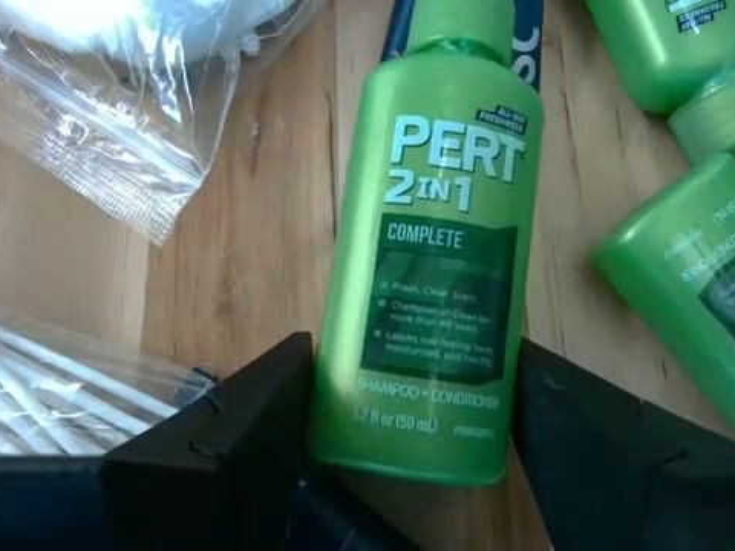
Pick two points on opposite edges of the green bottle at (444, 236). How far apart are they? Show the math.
Physical span ≈ 3.5 cm
Opposite edges: (341, 223), (529, 248)
Apparent span = √((529 − 341)² + (248 − 223)²) = 190 px
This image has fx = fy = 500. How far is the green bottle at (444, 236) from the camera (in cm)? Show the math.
Depth = focal length × physical span ÷ apparent span = 500 × 3.5 ÷ 190 = 9.2 cm
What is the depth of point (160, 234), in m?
0.103
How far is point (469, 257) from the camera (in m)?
0.085
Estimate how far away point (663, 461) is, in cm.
5.7
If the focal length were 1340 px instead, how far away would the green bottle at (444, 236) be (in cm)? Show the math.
Depth = focal length × physical span ÷ apparent span = 1340 × 3.5 ÷ 190 = 24.7 cm
